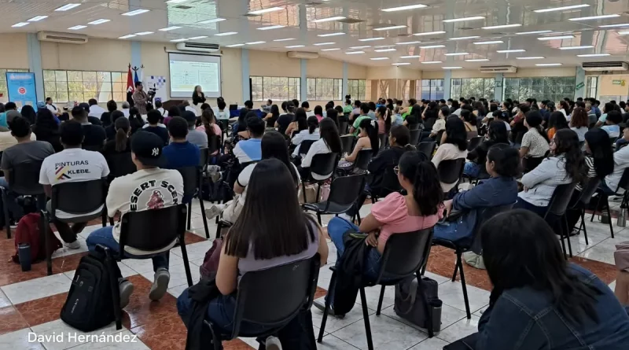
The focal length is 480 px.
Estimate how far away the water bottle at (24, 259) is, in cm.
356.8
